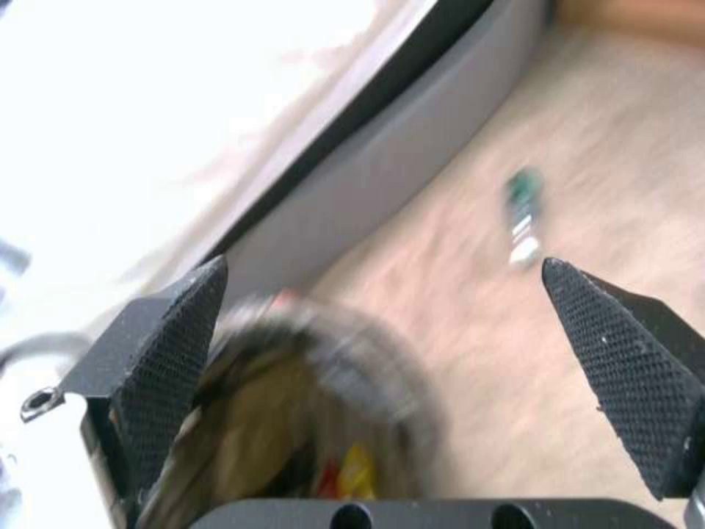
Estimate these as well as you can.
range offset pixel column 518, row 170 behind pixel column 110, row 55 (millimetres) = 376
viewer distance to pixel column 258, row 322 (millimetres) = 319
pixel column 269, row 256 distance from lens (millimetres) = 783
